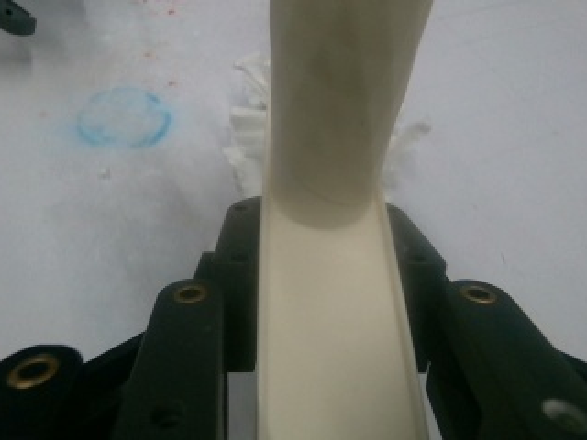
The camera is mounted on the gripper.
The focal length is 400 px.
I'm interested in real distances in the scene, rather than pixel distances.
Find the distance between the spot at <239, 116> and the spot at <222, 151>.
1.0 in.
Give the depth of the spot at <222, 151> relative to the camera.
8.2 in.
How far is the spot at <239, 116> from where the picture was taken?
8.7 in.
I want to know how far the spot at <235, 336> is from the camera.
3.0 in.
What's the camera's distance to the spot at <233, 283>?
3.1 in.
